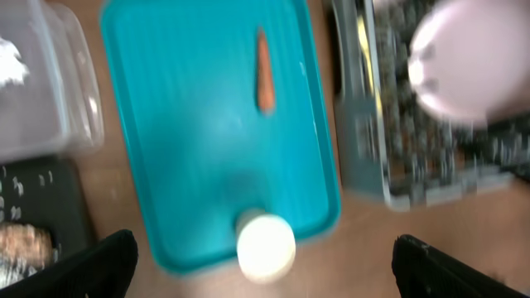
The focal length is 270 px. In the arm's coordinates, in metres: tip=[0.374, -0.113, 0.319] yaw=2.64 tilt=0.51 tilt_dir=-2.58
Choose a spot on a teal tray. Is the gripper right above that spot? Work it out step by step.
Teal tray: pixel (225, 161)
Spot straight below the gripper: (209, 168)
Gap right in the picture ~ 0.025 m
Gap up in the picture ~ 0.010 m
Picture right, in the arm's axes = (cos(yaw), sin(yaw)) = (cos(2.64), sin(2.64)) = (-0.877, 0.481)
Picture up, in the arm's axes = (-sin(yaw), cos(yaw)) = (-0.481, -0.877)
Move = gap right * picture right + gap up * picture up = 0.025 * (-0.877, 0.481) + 0.010 * (-0.481, -0.877) = (-0.027, 0.003) m
Goal = tip + move = (0.374, -0.113) + (-0.027, 0.003) = (0.347, -0.110) m
Distance to move = sqrt((-0.027)**2 + 0.003**2) = 0.027 m
Lined up (within 0.02 m)? 0.027 >= 0.02, so no
